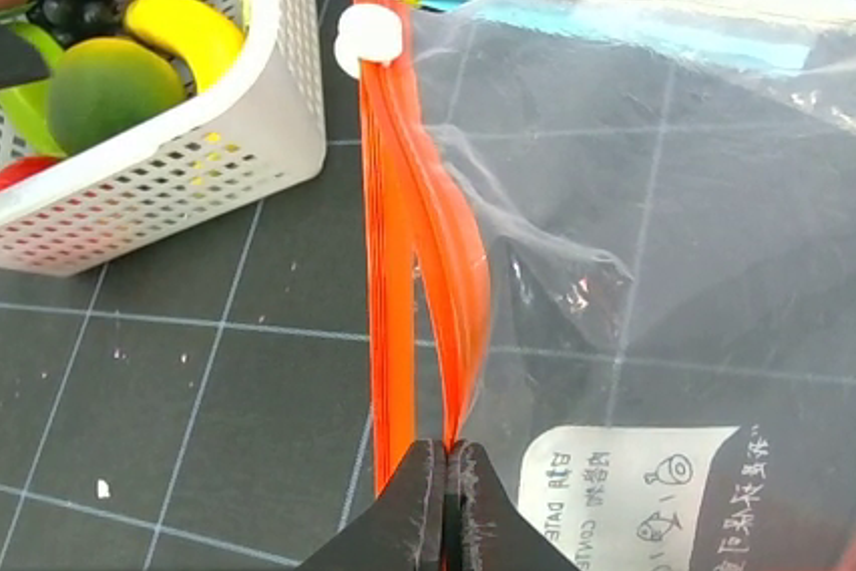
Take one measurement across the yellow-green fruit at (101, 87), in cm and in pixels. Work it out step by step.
True size ≈ 6.5 cm
Endpoints: (49, 114), (160, 58)
Apparent size = √((160 - 49)² + (114 - 58)²) = 124 px
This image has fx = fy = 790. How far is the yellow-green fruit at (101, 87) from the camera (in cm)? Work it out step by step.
Depth = focal length · true size / apparent size = 790 · 6.5 / 124 = 41.4 cm
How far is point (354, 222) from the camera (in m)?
0.397
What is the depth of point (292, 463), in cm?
36.7
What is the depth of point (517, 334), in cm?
34.1
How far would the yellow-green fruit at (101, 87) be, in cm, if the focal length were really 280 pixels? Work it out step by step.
Depth = focal length · true size / apparent size = 280 · 6.5 / 124 = 14.7 cm
